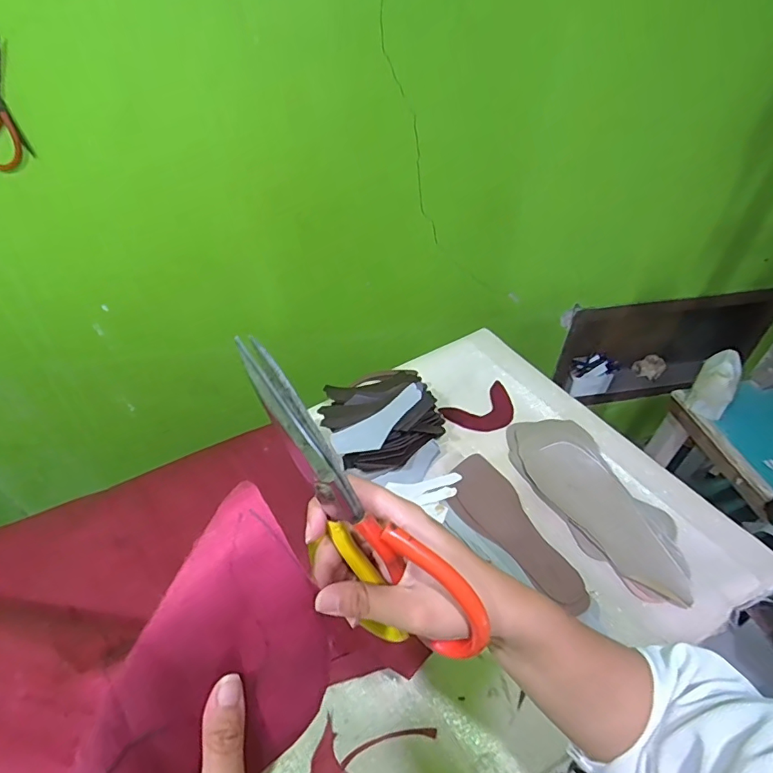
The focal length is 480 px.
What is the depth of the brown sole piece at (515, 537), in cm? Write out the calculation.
Opposite edges: (453, 469), (589, 605)
True size parallel to the image plane ≈ 27.3 cm
Size in pixels = √((589 - 453)² + (605 - 469)²) = 192 px
Distance from the camera = focal length · true size / size in pixels = 480 · 27.3 / 192 = 68.2 cm
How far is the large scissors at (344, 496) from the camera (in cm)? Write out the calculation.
Opposite edges: (234, 339), (479, 654)
True size parallel to the image plane ≈ 21.4 cm
Size in pixels = √((479 - 234)² + (654 - 339)²) = 399 px
Distance from the camera = focal length · true size / size in pixels = 480 · 21.4 / 399 = 25.7 cm
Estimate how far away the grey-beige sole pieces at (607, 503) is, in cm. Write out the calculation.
Opposite edges: (514, 423), (692, 605)
True size parallel to the image plane ≈ 37.4 cm
Size in pixels = √((692 - 514)² + (605 - 423)²) = 255 px
Distance from the camera = focal length · true size / size in pixels = 480 · 37.4 / 255 = 70.4 cm
